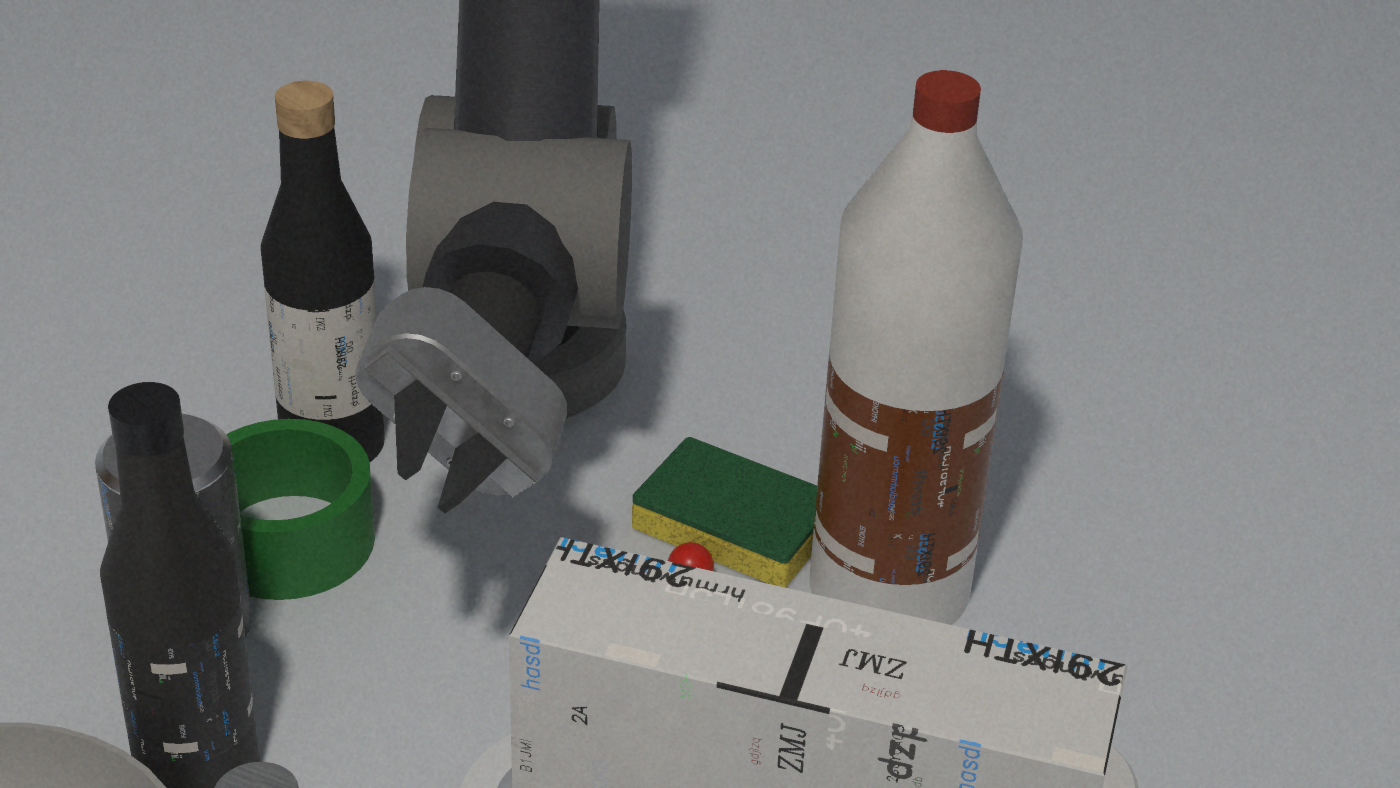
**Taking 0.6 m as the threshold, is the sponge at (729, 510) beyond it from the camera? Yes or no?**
Yes

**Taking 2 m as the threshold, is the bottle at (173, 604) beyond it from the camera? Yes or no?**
No

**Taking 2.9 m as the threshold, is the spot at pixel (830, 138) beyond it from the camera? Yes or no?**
No

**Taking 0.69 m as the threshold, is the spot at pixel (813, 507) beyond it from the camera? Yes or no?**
Yes

